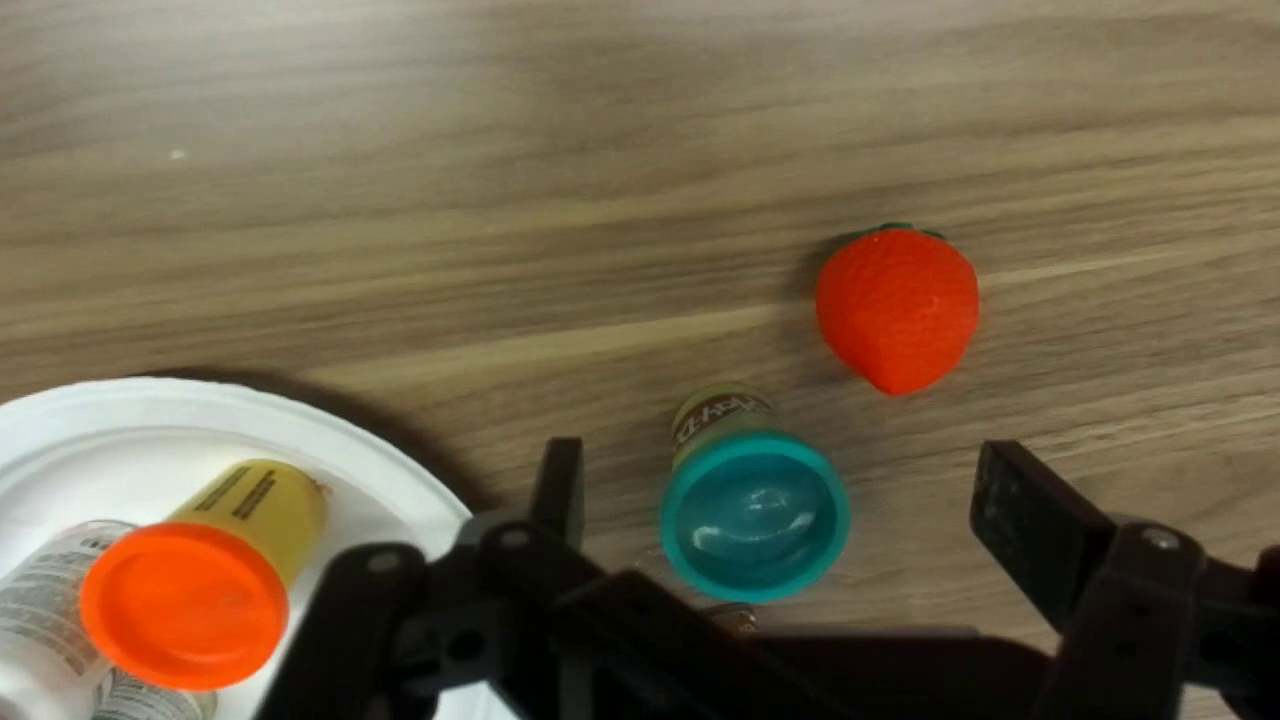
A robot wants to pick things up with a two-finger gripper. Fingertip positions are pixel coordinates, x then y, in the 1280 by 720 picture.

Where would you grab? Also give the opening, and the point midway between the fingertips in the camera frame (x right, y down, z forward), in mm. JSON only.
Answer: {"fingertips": [[625, 506], [854, 433]], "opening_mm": 73, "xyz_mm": [29, 32, 224]}

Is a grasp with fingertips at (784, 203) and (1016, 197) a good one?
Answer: No

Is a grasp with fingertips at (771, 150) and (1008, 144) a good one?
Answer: No

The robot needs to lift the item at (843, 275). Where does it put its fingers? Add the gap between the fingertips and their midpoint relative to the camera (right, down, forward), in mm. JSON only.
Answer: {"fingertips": [[760, 290], [1000, 272]], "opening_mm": 71, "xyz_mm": [70, -24, 215]}

